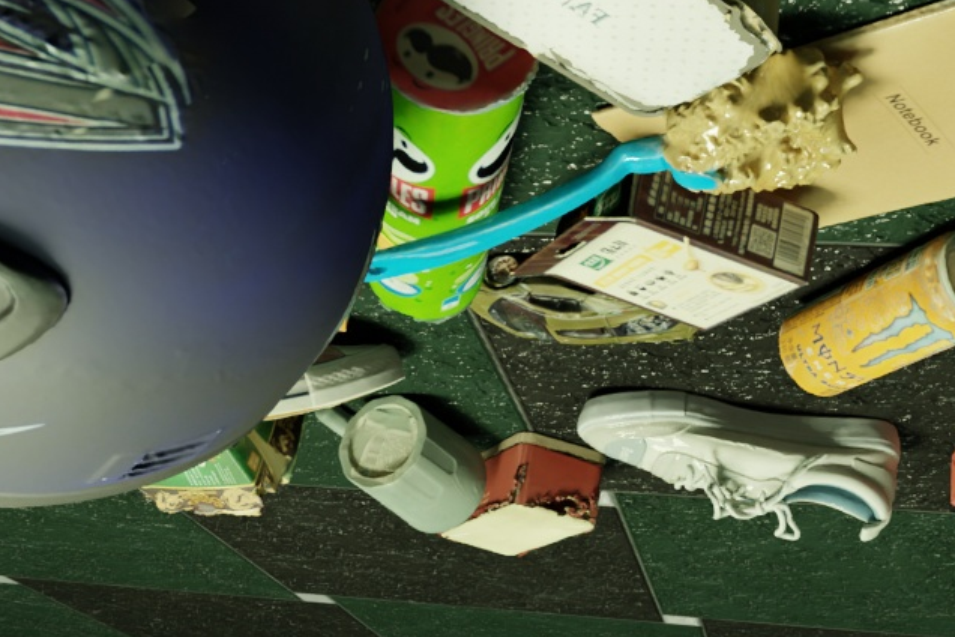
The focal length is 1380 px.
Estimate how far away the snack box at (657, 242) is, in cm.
73.1
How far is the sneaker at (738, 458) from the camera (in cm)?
102.4
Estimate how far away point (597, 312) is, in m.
0.824
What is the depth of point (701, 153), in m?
0.601
